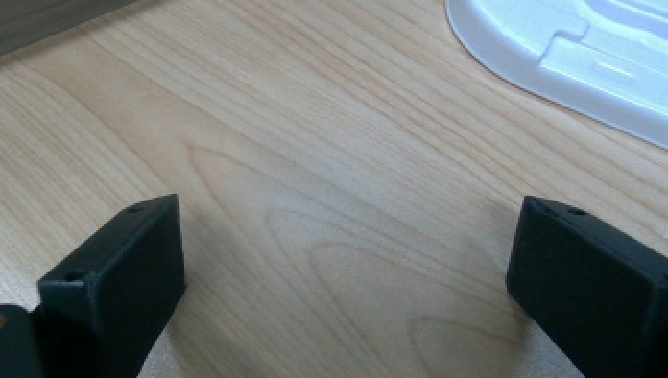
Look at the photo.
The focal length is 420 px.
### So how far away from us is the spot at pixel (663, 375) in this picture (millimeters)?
64 millimetres

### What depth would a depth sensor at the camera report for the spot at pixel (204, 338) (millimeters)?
93 millimetres

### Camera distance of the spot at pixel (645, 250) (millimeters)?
70 millimetres

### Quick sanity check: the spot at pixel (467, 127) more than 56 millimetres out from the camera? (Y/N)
Y

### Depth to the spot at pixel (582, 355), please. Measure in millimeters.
74 millimetres

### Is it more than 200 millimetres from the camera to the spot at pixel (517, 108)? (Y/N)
N

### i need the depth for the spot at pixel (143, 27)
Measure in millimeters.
142 millimetres

